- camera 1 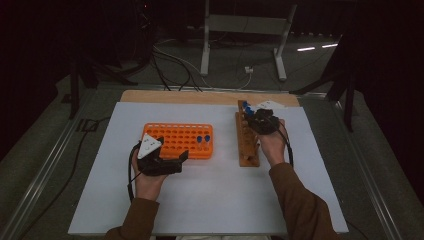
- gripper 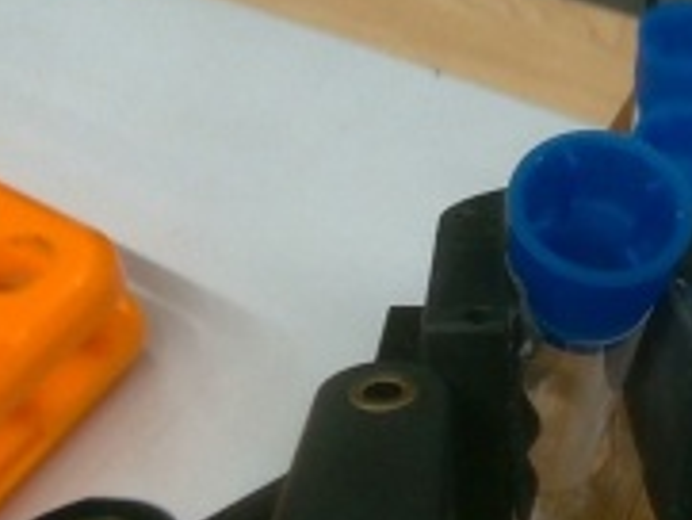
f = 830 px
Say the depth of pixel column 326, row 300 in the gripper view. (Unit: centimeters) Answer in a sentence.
From the lens, pixel column 326, row 300 in the gripper view is about 25.6 centimetres away.
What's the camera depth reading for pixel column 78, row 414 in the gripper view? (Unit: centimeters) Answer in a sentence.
The range from the camera to pixel column 78, row 414 in the gripper view is 22.8 centimetres.
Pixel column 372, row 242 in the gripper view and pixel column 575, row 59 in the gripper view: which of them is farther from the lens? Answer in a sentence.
For pixel column 372, row 242 in the gripper view versus pixel column 575, row 59 in the gripper view, the deeper object is pixel column 575, row 59 in the gripper view.
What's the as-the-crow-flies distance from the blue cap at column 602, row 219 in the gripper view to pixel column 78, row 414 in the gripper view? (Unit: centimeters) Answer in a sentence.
A straight line from the blue cap at column 602, row 219 in the gripper view to pixel column 78, row 414 in the gripper view would be 17.7 centimetres long.
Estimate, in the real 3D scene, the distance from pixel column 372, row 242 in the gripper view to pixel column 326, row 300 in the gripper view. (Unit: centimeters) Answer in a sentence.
Pixel column 372, row 242 in the gripper view and pixel column 326, row 300 in the gripper view sit about 2.6 centimetres from each other.
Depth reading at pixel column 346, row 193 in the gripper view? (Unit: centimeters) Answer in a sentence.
The camera sees pixel column 346, row 193 in the gripper view at a depth of 28.3 centimetres.
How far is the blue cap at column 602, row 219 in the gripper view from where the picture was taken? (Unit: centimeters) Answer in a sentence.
The camera depth at the blue cap at column 602, row 219 in the gripper view is 8.4 centimetres.
